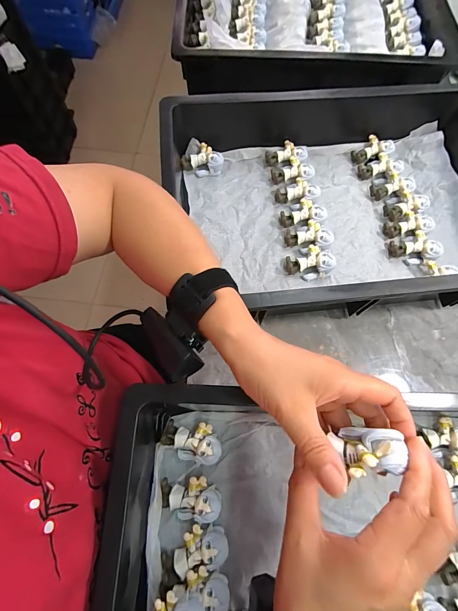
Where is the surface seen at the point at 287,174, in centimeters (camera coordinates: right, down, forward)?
(8.5, -19.3, 44.8)

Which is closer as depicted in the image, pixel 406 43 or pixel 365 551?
pixel 365 551

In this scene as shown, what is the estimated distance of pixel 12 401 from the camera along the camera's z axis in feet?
0.683

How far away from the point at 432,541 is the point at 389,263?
0.325m

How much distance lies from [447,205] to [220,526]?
507 millimetres

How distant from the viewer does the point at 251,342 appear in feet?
0.713

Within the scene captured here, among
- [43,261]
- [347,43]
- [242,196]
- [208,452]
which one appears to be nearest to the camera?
[43,261]

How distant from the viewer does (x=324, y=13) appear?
579 mm

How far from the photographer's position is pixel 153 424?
1.087ft

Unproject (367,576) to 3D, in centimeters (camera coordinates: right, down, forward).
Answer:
(7.5, 14.7, 16.6)

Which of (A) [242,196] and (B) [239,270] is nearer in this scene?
(B) [239,270]

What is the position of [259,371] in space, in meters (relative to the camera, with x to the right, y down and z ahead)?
(0.021, 0.045, 0.206)

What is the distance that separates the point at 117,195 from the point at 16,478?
22.6 centimetres

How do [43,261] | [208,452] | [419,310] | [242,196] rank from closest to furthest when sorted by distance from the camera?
[43,261] → [208,452] → [419,310] → [242,196]

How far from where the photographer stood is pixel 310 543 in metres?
0.186

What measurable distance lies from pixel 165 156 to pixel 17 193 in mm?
252

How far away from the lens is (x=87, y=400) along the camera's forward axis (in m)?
0.274

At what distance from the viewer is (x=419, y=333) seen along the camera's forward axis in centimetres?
38.7

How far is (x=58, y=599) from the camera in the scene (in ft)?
0.657

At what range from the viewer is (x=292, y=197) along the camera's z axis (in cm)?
44.2

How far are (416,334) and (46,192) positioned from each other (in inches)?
16.70

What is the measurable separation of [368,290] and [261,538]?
267 millimetres

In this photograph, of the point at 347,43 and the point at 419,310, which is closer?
the point at 419,310
